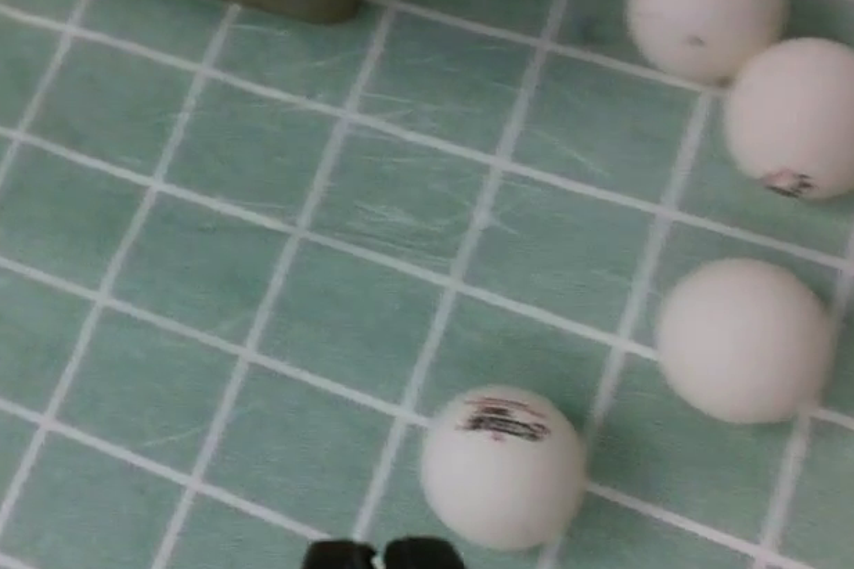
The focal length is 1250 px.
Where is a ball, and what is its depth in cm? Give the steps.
Pixel: (742, 330)
Edges: (655, 341), (831, 341)
Size in pixels = 831 - 655 = 176 px
True size ≈ 4.0 cm
Depth = focal length · true size / size in pixels = 1250 · 4.0 / 176 = 28.4 cm
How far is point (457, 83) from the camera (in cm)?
37.0
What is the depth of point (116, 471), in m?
0.353
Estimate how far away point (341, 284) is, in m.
0.357
